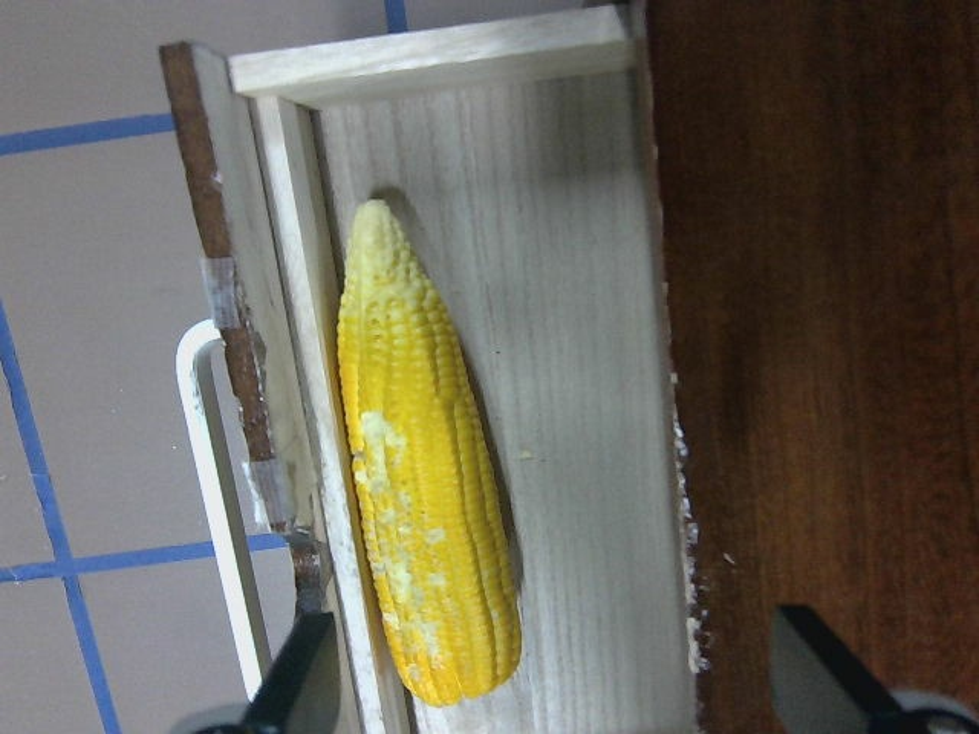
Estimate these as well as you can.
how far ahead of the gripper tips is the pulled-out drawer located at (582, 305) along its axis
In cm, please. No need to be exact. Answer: The pulled-out drawer located at (582, 305) is 14cm ahead.
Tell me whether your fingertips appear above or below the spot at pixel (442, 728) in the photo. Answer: In the photo, the fingertips are above the spot at pixel (442, 728).
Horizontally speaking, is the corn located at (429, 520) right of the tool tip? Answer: no
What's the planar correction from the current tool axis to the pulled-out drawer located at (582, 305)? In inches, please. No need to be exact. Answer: Shift 1in to the right and 3in up.
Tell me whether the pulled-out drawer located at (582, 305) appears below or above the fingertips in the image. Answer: The pulled-out drawer located at (582, 305) appears above the fingertips in the image.
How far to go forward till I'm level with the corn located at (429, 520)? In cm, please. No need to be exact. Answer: Something like 10cm.
